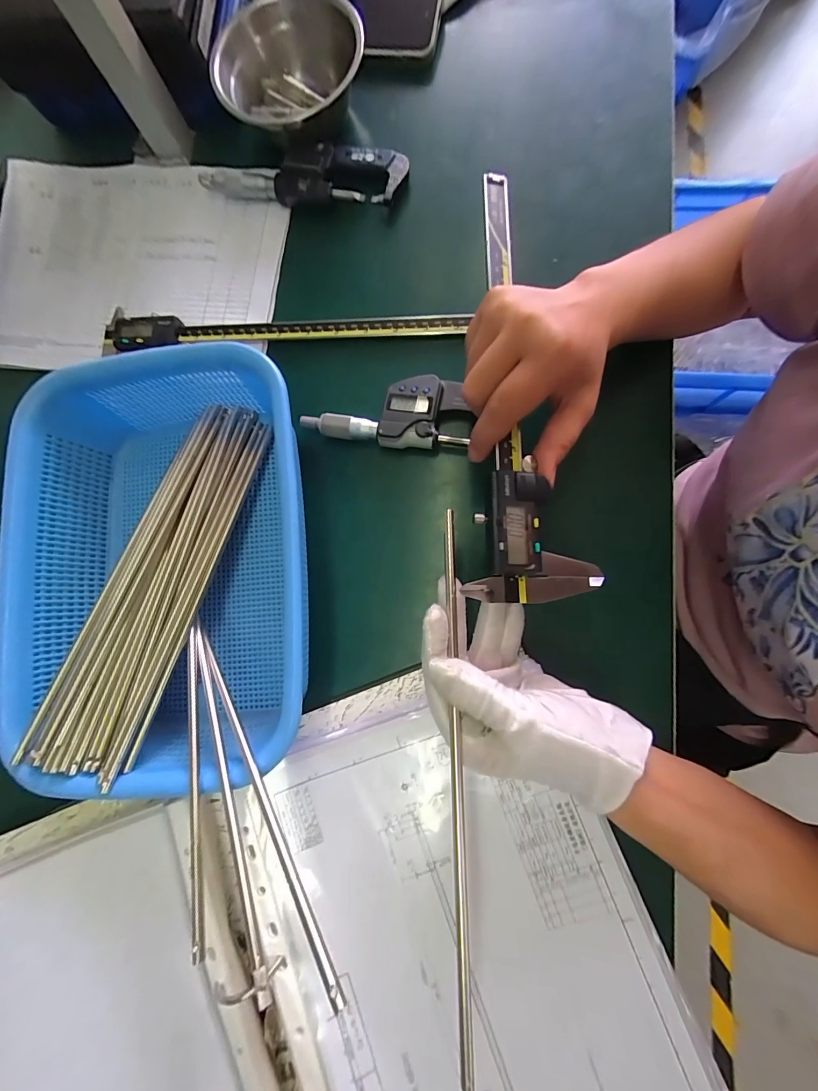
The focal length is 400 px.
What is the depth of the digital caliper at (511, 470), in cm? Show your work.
Edges: (503, 174), (481, 601)
Actual size ≈ 26.2 cm
Size in pixels = √((503 − 481)² + (601 − 174)²) = 428 px
Distance from the camera = focal length × actual size ÷ size in pixels = 400 × 26.2 ÷ 428 = 24.5 cm
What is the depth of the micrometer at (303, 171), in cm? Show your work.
Edges: (198, 177), (409, 174)
Actual size ≈ 19.4 cm
Size in pixels = √((409 − 198)² + (177 − 174)²) = 211 px
Distance from the camera = focal length × actual size ÷ size in pixels = 400 × 19.4 ÷ 211 = 36.8 cm
